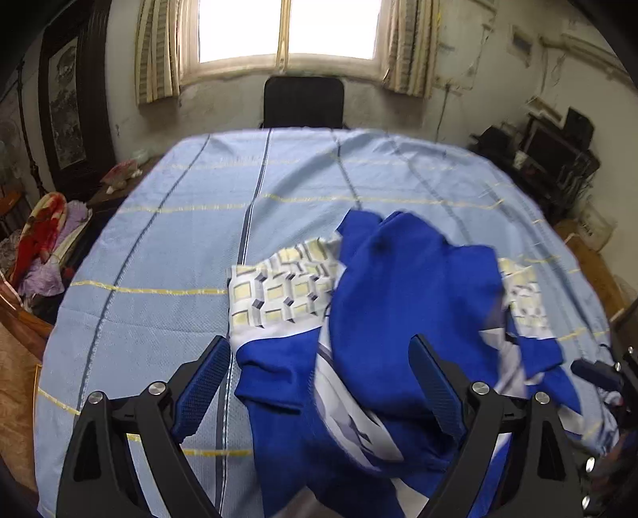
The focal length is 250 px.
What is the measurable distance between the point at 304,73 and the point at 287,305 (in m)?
1.314

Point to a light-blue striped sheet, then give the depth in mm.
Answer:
[167,255], 260 mm

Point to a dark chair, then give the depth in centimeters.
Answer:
(302, 101), 106.2 centimeters

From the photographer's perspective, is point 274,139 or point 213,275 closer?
point 213,275

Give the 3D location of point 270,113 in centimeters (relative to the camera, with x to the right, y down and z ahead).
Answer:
(-26.2, -83.7, 108.2)

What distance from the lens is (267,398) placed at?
144 mm

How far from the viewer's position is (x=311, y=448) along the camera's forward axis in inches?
5.41

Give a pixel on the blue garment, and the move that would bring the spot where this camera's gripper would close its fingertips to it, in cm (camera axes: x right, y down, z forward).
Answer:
[398,302], offset (6.3, -1.1, 5.6)

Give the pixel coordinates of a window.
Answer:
[287,29]

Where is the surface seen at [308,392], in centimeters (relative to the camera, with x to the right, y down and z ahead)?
(-0.7, 8.1, 15.2)

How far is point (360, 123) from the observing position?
1.219 meters

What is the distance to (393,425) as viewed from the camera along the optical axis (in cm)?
13.4

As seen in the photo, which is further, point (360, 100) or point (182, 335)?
point (360, 100)

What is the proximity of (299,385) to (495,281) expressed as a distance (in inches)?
7.78

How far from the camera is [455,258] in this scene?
218 millimetres

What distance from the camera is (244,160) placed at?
1.456 ft

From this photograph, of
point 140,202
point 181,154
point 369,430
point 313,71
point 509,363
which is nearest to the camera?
point 369,430

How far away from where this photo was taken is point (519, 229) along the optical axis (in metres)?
0.355

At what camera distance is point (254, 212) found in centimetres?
31.7

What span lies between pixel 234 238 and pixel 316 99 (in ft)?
3.832

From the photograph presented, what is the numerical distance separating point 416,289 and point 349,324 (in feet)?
0.221
